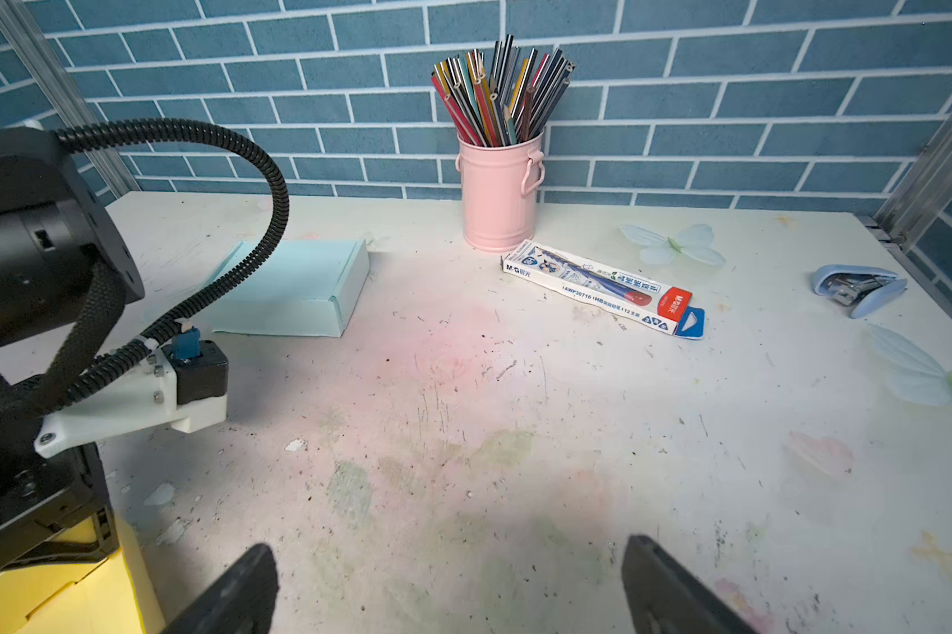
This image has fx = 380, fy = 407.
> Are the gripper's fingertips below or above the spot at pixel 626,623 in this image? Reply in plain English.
The gripper's fingertips appear above the spot at pixel 626,623 in the image.
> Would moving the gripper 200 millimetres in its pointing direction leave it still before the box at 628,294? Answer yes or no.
yes
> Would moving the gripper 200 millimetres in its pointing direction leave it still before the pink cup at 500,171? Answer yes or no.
yes
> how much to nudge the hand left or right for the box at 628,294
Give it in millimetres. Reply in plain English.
To line the gripper up with the box at 628,294, it needs to move 184 millimetres to the right.
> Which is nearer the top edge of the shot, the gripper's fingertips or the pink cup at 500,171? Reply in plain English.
The pink cup at 500,171 is closer to the top edge than the gripper's fingertips.
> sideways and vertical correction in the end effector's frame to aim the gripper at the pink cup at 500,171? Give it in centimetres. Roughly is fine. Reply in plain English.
The sideways and vertical offset from the gripper's axis to the pink cup at 500,171 is 6 centimetres to the right and 6 centimetres up.
